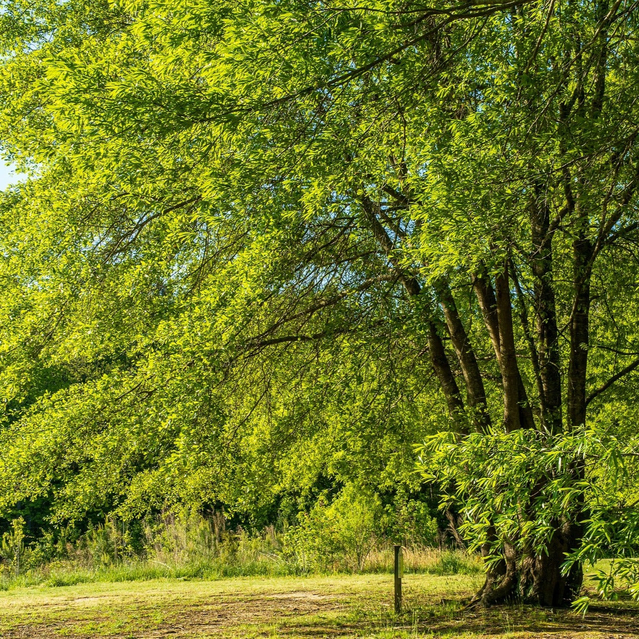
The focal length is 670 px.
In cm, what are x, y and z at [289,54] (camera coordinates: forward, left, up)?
(382, 17, 151)

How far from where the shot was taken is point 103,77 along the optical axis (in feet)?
14.5

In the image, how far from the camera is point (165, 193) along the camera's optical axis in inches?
213

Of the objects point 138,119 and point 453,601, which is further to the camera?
point 453,601

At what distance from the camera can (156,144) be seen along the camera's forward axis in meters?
4.34

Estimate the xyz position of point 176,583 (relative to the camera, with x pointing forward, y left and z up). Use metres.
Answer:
(12.49, 2.69, -4.95)

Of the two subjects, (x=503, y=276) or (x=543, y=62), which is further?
(x=503, y=276)

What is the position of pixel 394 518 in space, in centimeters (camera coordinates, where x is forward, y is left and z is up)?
(1359, -152, -405)

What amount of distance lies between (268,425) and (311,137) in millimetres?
4561

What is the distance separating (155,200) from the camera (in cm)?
605

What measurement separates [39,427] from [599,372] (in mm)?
7668

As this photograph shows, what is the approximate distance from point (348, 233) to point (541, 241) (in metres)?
2.63

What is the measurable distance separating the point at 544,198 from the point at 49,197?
5004 millimetres

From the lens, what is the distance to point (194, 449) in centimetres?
595

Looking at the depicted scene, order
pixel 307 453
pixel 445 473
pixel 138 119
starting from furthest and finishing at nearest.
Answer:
pixel 307 453 > pixel 138 119 > pixel 445 473

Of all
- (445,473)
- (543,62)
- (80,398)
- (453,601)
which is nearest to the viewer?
(445,473)

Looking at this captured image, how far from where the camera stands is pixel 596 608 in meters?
8.05

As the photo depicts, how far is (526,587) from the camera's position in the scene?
789cm

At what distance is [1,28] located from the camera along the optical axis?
25.0ft

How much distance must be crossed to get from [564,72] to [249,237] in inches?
145

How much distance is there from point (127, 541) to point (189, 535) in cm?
156

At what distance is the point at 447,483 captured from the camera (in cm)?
370

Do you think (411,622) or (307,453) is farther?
(307,453)
